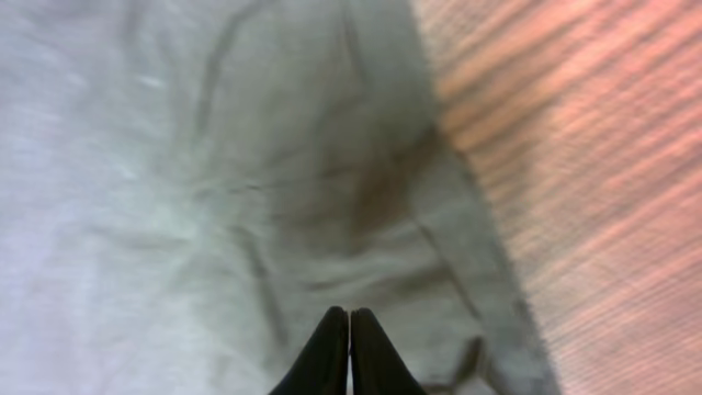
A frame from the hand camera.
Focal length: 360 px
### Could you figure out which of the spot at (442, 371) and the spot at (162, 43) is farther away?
spot at (442, 371)

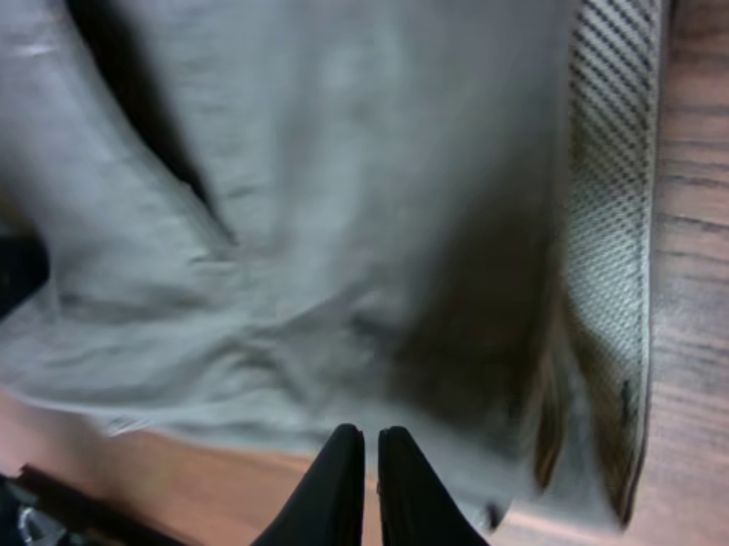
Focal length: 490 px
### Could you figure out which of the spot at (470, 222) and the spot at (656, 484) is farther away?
spot at (656, 484)

